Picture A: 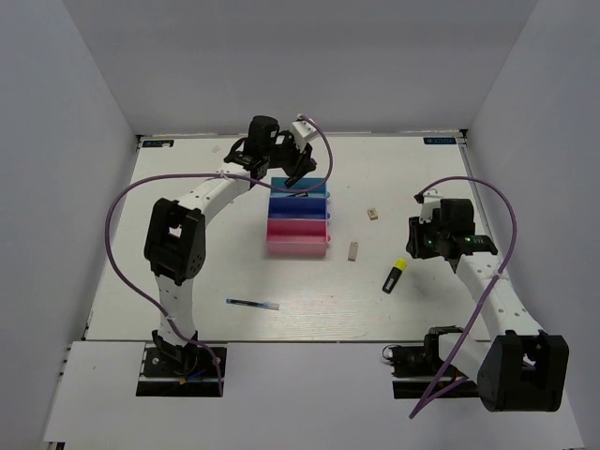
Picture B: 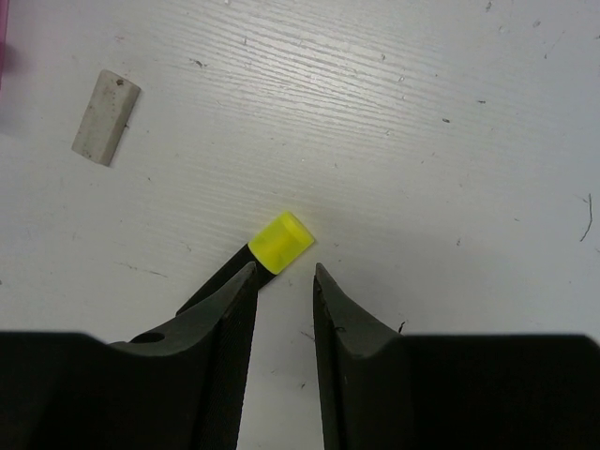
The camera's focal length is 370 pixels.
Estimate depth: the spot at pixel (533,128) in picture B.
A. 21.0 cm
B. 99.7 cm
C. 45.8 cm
A.
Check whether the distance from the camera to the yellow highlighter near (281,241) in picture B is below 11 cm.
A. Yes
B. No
B.
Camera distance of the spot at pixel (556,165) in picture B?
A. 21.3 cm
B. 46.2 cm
A.
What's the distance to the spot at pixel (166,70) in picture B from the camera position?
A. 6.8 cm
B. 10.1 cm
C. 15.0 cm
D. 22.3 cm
D.
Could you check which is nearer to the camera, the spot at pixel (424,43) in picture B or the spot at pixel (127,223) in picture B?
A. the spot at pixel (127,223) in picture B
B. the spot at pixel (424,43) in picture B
B.
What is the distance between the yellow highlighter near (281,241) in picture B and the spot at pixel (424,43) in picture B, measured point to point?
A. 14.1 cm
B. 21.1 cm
A.
